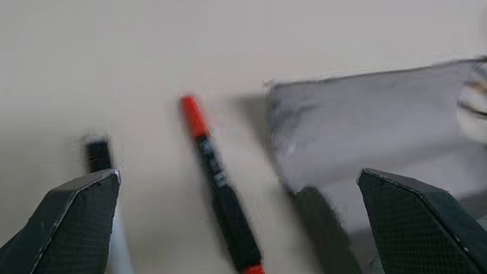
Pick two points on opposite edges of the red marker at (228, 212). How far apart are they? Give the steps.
Real size: about 1.3 cm
Edge pixels: (217, 216), (240, 208)
Size in pixels = sqrt((240 - 217)^2 + (216 - 208)^2) = 24 px
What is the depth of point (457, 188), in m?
0.22
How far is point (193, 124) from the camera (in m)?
0.21
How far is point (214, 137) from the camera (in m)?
0.21
